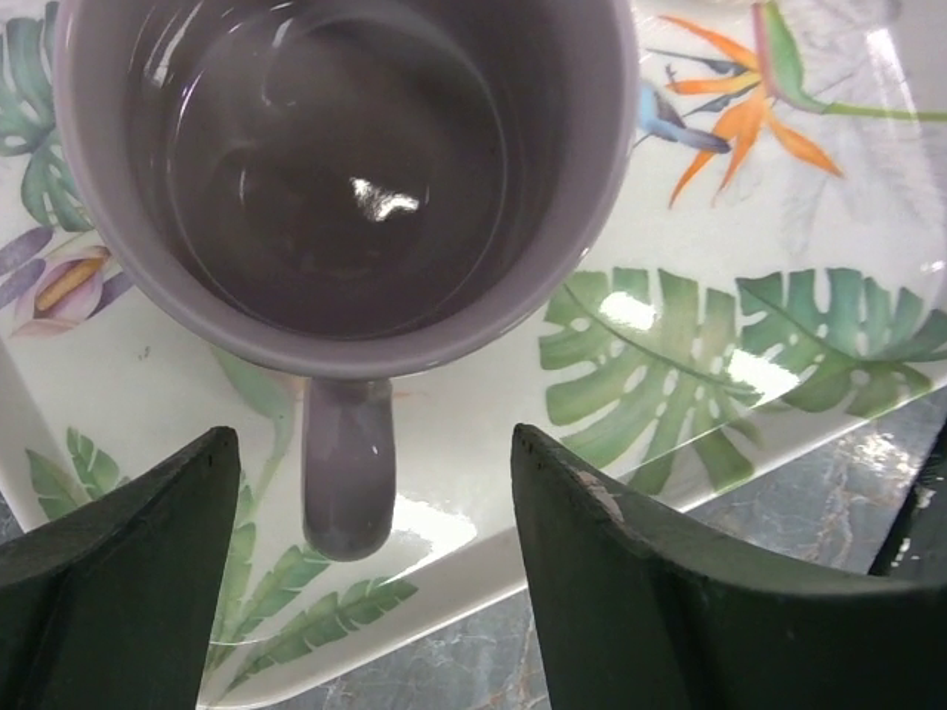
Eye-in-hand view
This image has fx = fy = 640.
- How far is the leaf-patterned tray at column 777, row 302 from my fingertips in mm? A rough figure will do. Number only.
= 143
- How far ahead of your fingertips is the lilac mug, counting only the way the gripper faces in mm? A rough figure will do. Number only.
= 70
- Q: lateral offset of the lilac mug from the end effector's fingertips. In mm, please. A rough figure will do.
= 7 to the left
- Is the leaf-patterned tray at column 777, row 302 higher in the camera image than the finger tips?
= yes
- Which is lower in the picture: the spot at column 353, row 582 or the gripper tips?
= the spot at column 353, row 582
